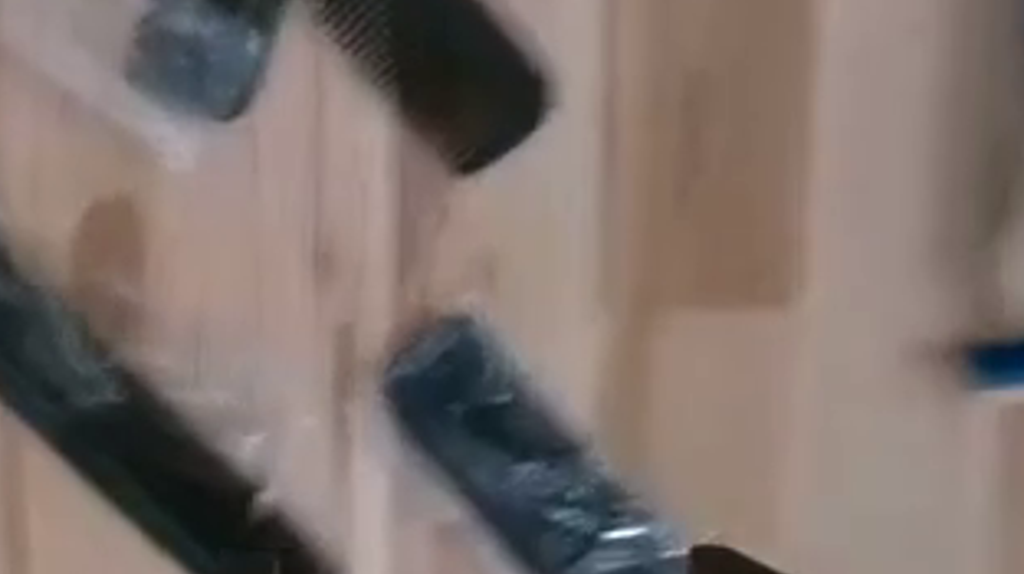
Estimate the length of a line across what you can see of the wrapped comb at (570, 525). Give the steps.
Real size ≈ 2.9 cm
Opposite edges: (523, 569), (617, 483)
Size in the image = √((617 - 523)² + (569 - 483)²) = 127 px
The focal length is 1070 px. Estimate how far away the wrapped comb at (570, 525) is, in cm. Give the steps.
Distance = focal length · real size / size in the image = 1070 · 2.9 / 127 = 24.4 cm
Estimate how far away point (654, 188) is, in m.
0.23
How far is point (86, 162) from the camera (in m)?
0.24
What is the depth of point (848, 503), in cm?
23.3
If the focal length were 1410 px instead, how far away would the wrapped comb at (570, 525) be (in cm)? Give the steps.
Distance = focal length · real size / size in the image = 1410 · 2.9 / 127 = 32.2 cm
